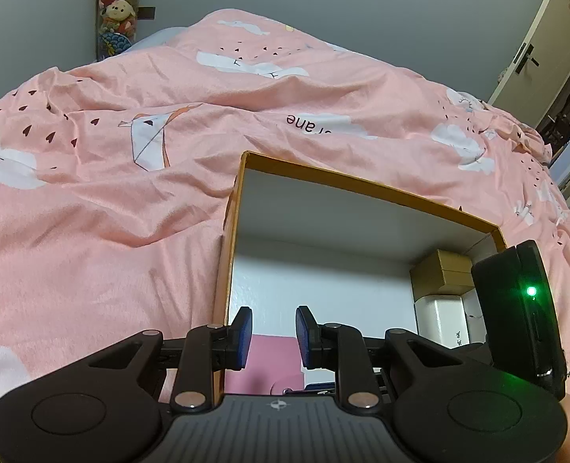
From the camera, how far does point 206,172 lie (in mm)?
315

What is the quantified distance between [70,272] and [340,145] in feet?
1.187

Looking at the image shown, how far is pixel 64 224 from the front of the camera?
0.649 feet

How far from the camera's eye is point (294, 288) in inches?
11.46

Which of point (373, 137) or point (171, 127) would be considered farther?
point (373, 137)

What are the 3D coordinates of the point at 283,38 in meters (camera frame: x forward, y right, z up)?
(0.747, -0.001, 0.579)

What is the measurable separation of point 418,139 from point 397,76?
0.179 meters

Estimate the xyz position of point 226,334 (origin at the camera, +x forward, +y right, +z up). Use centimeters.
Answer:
(10.2, -2.1, -3.8)

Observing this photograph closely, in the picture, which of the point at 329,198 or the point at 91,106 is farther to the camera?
the point at 91,106

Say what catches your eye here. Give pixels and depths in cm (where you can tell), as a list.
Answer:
- pink wallet (269, 358): 22.1 cm
- white glasses case (440, 319)
- rumpled duvet (98, 216): 22.9 cm
- small tan box (442, 271): 29.3 cm
- door (533, 59)

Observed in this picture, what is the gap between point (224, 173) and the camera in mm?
328

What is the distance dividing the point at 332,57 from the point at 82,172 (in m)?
0.554

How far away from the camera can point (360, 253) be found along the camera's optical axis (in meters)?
0.331

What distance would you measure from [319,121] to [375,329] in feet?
1.106

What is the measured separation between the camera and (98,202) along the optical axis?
247 mm

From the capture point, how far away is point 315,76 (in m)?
0.498

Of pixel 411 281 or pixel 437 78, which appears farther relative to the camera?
pixel 437 78

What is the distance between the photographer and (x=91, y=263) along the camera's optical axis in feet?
0.650
